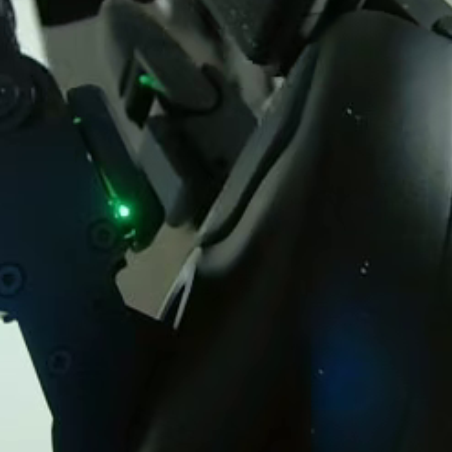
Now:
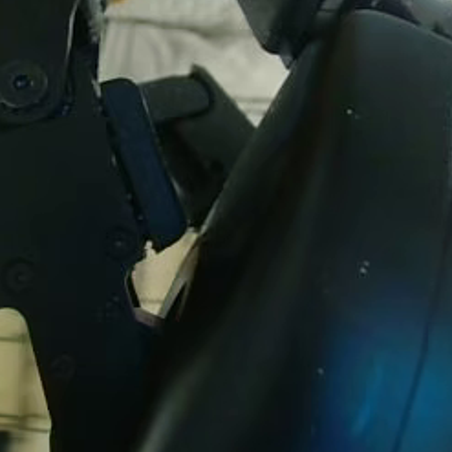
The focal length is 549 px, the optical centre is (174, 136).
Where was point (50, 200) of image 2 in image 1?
moved
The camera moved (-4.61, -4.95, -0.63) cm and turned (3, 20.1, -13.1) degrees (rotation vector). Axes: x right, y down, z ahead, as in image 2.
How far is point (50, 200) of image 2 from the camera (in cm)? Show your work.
Same point in image 1: it moved, so can't triangulate
Depth ≈ 7.4 cm
